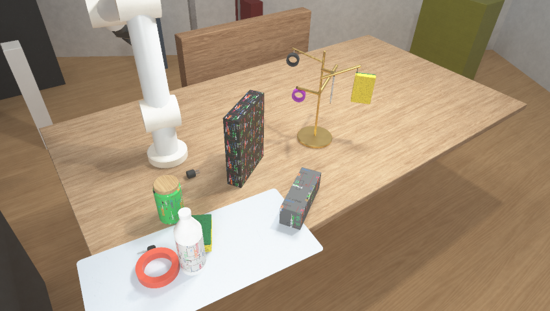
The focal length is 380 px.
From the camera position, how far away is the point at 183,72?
203.4 cm

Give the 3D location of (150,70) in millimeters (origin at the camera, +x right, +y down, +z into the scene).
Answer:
(-380, -259, 1158)

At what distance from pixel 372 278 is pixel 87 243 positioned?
1.463 meters

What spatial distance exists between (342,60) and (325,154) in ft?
2.800

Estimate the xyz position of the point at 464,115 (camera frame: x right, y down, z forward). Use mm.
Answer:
(837, -179, 1674)

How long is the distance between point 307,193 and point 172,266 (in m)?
0.442

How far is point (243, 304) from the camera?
73.75 inches

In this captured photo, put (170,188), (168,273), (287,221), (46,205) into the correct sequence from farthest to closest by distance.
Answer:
1. (46,205)
2. (287,221)
3. (170,188)
4. (168,273)

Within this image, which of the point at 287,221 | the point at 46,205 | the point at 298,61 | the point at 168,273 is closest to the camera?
the point at 168,273

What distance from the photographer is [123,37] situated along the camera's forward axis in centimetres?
152.5

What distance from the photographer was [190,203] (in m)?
1.209

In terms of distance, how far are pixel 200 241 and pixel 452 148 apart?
107.2 cm

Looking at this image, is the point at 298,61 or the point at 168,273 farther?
the point at 298,61

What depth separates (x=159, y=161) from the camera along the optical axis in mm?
1317

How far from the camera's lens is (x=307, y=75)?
6.324ft

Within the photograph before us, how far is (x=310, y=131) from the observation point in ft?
4.982

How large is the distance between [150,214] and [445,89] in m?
1.492

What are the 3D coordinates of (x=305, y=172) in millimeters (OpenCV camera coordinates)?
(100, 56, 1233)

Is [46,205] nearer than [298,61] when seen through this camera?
No

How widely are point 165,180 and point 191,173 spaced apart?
20.5 cm

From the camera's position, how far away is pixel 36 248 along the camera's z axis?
82.49 inches

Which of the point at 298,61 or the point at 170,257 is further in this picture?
the point at 298,61

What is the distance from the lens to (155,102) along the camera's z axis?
3.966 ft
